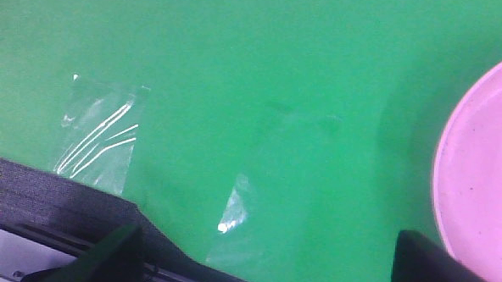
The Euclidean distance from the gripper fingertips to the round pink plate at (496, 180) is 21.9 cm.
